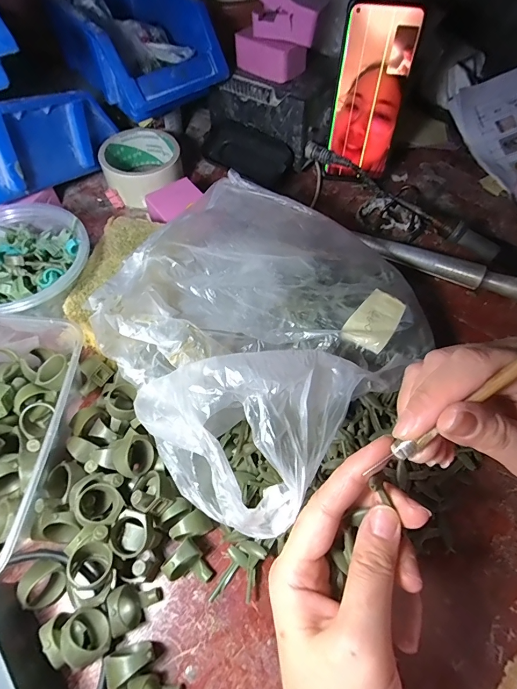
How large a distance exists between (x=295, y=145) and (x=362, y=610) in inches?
16.82

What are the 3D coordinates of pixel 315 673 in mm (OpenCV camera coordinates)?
(24, 137, 153)

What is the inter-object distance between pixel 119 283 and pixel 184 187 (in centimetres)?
20.4

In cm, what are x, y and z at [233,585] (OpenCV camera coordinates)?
(-1.7, 16.0, 24.6)

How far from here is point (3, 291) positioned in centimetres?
29.7

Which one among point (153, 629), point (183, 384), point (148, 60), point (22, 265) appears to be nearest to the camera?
point (183, 384)

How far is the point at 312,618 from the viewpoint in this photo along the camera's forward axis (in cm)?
17.0

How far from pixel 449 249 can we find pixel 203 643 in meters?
0.421

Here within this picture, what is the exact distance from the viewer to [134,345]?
244 mm

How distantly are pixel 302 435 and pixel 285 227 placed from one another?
0.173 meters

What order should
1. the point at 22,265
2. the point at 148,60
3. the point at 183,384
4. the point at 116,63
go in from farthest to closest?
the point at 148,60
the point at 116,63
the point at 22,265
the point at 183,384

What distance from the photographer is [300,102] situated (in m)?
0.379

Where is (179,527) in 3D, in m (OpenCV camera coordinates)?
(-0.052, 0.120, 0.243)

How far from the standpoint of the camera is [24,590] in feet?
0.730

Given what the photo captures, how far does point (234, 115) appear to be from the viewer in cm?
44.2

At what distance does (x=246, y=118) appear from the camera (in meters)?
0.434

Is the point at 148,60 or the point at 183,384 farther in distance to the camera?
the point at 148,60

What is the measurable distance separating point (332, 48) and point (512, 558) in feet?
1.723

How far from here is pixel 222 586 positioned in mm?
245

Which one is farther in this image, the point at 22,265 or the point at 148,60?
the point at 148,60

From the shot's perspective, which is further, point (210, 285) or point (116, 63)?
point (116, 63)

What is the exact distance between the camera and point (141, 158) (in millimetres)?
453

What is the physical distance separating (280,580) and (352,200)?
1.312ft
